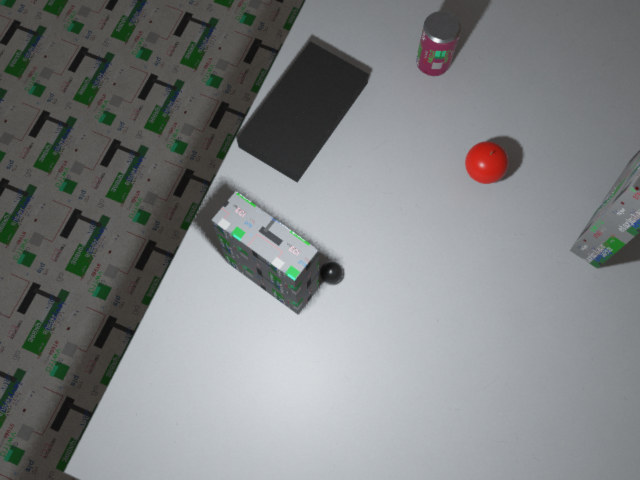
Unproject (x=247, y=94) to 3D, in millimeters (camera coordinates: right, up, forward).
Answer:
(-221, 444, 2432)

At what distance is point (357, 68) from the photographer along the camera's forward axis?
1479 mm

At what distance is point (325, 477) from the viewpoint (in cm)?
128.2

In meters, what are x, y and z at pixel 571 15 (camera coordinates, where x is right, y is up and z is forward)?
(0.491, 0.439, 1.558)

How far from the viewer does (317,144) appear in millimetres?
1429

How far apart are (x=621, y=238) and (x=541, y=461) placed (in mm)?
381

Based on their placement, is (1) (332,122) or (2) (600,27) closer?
(1) (332,122)

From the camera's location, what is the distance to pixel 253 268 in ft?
4.207

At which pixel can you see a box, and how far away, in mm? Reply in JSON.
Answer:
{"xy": [303, 111], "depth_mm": 1450}

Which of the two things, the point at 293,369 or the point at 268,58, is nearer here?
the point at 293,369

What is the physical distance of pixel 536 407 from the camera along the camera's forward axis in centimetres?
131.8

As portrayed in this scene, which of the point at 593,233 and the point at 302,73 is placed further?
the point at 302,73

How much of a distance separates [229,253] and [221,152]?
3.633 feet

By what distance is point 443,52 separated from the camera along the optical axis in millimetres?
1431

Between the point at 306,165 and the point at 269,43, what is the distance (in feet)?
3.833

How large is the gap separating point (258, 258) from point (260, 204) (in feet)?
0.833

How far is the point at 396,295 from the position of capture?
4.520 feet

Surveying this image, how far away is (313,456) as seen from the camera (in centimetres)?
129.2
